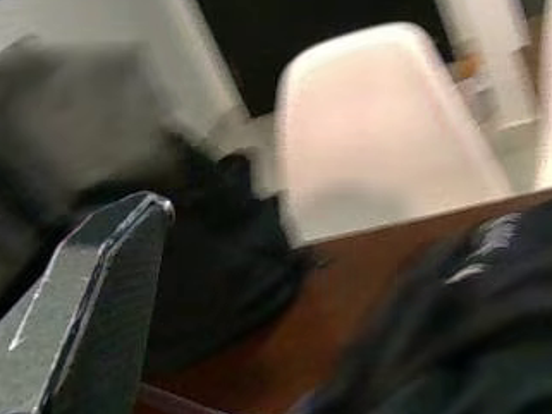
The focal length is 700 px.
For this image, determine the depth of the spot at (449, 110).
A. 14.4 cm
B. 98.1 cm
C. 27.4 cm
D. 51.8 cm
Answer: B
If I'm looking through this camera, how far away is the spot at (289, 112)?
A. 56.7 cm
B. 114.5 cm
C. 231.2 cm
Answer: B
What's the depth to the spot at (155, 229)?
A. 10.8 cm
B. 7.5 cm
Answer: A
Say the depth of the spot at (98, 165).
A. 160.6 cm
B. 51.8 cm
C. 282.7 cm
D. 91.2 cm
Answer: B
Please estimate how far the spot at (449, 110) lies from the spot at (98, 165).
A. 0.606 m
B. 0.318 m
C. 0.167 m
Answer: A
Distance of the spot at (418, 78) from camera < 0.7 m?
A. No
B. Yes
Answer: A
